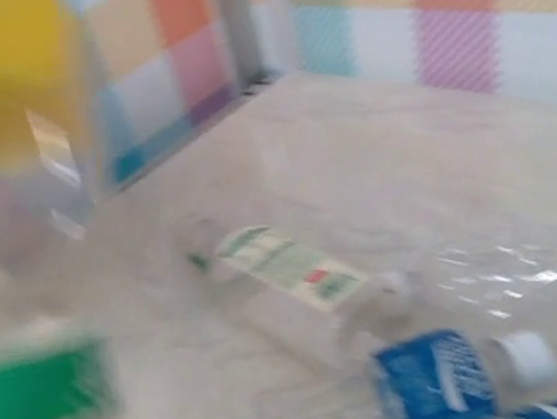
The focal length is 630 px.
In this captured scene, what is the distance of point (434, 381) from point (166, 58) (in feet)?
1.93

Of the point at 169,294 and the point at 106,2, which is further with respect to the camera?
the point at 106,2

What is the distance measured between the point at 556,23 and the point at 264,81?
1.289 ft

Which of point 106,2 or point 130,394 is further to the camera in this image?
point 106,2

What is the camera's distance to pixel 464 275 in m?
0.46

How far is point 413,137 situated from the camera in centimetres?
63.2

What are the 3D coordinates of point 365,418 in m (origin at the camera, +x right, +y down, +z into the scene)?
(0.053, 0.127, 0.383)

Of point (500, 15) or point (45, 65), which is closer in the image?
point (45, 65)

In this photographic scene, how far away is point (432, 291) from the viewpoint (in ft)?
1.50

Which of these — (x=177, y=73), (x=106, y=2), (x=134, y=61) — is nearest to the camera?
(x=106, y=2)

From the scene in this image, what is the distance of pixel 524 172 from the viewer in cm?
54.7

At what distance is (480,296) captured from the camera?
445mm

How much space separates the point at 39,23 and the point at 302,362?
13.69 inches

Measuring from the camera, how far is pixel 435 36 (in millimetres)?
685

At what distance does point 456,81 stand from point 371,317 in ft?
1.32

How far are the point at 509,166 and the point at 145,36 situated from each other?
0.44 meters

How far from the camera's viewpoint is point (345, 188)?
588mm

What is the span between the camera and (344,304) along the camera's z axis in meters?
0.37

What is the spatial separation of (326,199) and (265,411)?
231 millimetres

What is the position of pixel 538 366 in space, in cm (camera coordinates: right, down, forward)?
(13.7, 8.4, 34.2)

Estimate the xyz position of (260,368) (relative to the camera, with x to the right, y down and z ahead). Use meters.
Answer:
(-0.013, 0.110, 0.433)

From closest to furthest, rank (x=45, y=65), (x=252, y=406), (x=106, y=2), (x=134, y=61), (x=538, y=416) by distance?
(x=45, y=65) < (x=538, y=416) < (x=252, y=406) < (x=106, y=2) < (x=134, y=61)

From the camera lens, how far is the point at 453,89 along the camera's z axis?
27.32 inches
